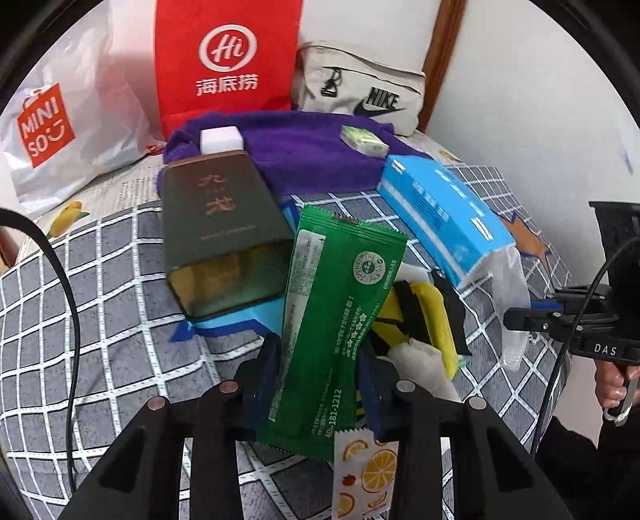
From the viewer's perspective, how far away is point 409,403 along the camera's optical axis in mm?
69

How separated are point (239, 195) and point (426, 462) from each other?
16.4cm

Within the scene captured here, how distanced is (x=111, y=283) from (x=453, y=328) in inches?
11.23

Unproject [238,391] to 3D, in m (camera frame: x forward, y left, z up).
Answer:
(0.075, 0.026, -0.039)

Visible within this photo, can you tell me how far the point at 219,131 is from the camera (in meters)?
0.268

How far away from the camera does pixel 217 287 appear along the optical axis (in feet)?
0.459

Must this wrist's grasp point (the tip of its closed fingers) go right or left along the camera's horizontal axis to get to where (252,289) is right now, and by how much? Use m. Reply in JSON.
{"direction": "left", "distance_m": 0.041}

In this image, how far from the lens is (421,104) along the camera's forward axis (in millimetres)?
448

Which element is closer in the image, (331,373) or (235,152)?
(331,373)

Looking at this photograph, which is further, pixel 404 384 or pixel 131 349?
pixel 131 349

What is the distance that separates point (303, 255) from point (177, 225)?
8.3cm

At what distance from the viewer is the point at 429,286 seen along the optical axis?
149 millimetres

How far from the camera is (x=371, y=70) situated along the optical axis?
1.158ft

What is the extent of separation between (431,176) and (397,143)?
0.527 feet

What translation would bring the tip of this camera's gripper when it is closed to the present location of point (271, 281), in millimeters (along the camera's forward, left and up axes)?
(31, 29, 33)

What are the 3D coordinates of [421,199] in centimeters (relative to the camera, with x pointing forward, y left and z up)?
(22.5, -10.8, 8.0)

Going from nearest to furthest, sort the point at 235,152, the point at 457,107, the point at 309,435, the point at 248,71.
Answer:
the point at 309,435
the point at 235,152
the point at 248,71
the point at 457,107

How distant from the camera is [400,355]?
12.6 centimetres

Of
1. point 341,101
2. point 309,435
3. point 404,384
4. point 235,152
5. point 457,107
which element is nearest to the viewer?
point 404,384

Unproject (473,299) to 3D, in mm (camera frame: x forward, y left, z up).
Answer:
(207, -157, -22)

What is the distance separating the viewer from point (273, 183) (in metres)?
0.233

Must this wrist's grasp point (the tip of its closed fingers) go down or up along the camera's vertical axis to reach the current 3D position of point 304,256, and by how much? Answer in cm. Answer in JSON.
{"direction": "up", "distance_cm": 4.4}

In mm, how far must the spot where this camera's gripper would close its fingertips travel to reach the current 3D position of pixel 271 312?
54

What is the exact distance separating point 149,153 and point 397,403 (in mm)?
433

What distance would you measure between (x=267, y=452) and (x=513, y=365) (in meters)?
0.200

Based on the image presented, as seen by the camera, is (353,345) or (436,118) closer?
(353,345)

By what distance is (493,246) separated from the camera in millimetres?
179
